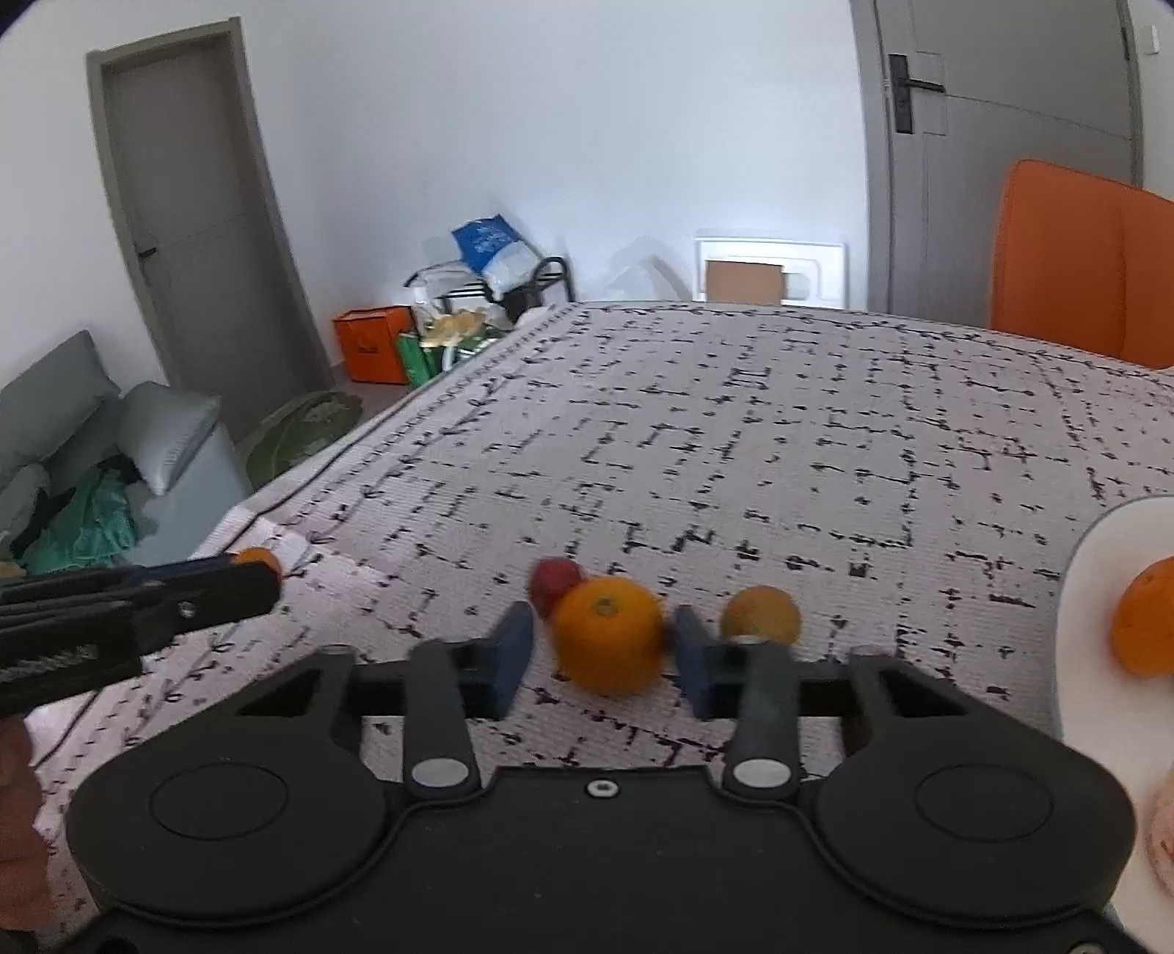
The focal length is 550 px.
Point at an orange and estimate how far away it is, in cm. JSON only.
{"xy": [605, 627], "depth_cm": 15.5}
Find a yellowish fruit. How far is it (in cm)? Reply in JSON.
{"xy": [760, 610], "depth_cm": 16.2}
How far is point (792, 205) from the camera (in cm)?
137.7
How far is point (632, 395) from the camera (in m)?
0.33
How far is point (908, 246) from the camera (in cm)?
127.1
